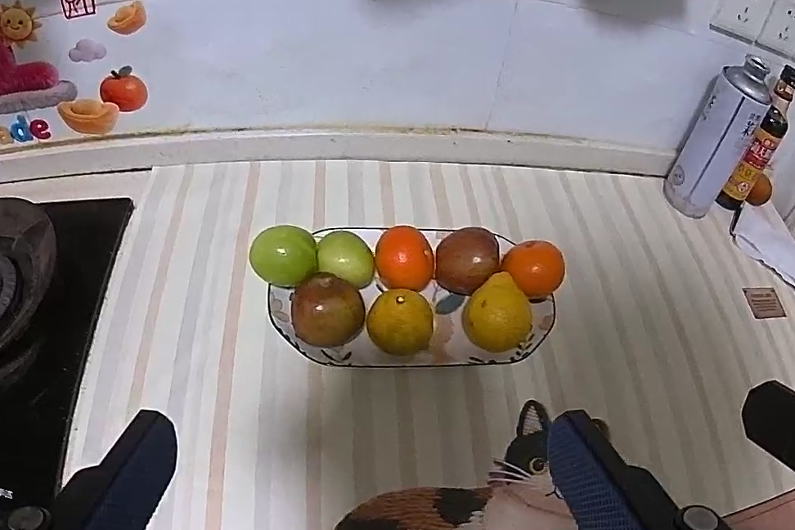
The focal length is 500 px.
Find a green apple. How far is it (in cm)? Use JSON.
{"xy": [344, 253], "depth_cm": 46.1}
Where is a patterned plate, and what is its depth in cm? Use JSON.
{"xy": [448, 350], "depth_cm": 45.4}
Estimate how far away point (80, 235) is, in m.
0.528
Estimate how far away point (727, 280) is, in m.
0.534
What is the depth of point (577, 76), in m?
0.535
